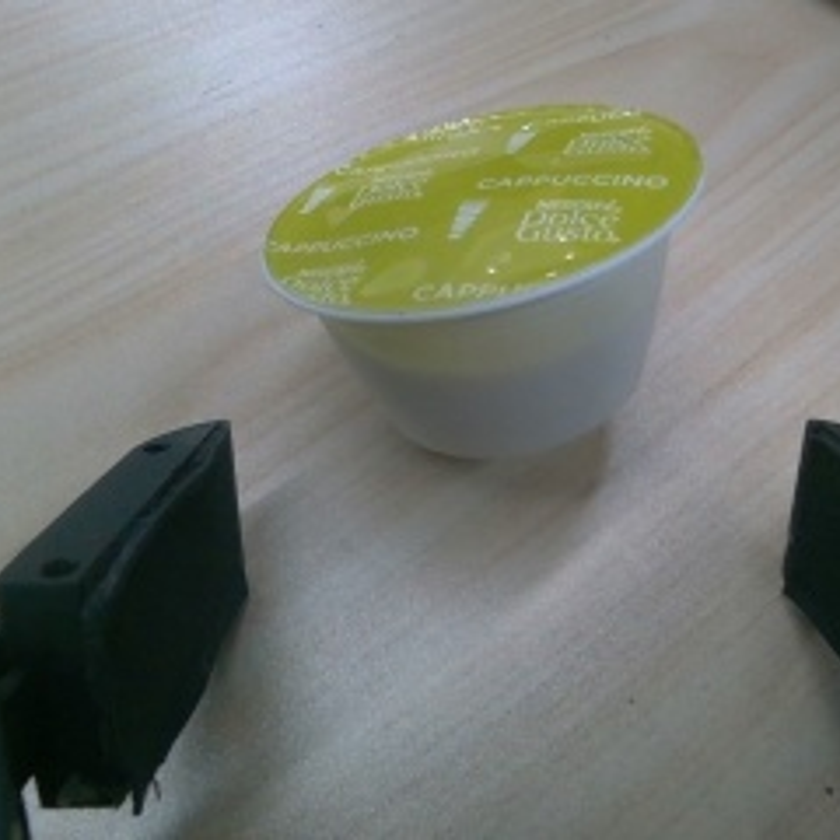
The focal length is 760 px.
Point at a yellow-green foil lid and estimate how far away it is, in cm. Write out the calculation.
Location: (505, 201)
Endpoints: (267, 251), (701, 173)
Span in the image = √((701 − 267)² + (251 − 173)²) = 441 px
Physical span ≈ 5.1 cm
Distance from the camera = focal length × physical span / span in the image = 760 × 5.1 / 441 = 8.8 cm
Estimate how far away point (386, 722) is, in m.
0.097
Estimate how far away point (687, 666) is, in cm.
10.0
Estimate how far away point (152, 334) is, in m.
0.127
